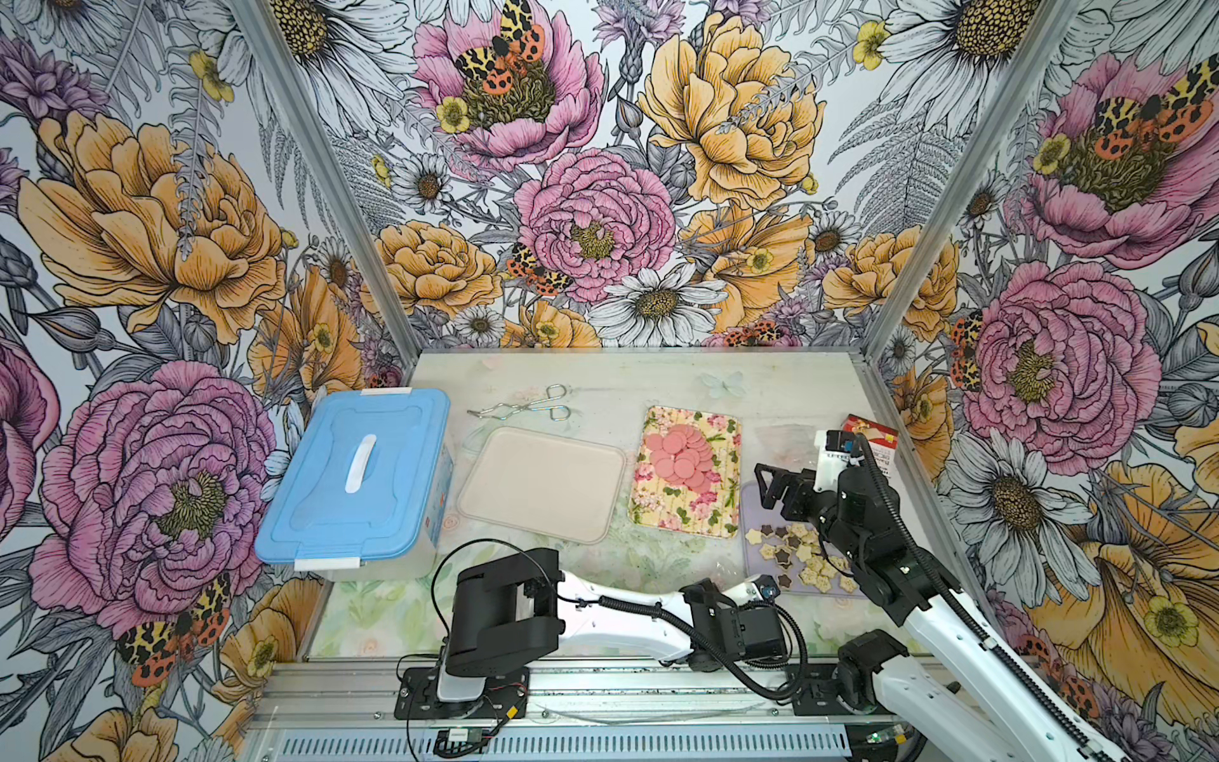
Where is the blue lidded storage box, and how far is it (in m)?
(366, 492), 0.788 m
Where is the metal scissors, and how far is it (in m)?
(554, 394), 1.156 m
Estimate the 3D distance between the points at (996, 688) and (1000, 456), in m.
0.54
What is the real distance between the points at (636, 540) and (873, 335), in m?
0.80
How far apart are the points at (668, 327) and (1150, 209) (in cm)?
83.6
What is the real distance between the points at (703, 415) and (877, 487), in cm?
53.5
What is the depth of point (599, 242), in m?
1.05
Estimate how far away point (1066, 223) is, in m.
0.73
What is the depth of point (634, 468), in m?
1.01
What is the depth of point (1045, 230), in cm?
76.8
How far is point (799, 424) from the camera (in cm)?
109.4
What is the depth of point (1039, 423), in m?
0.78
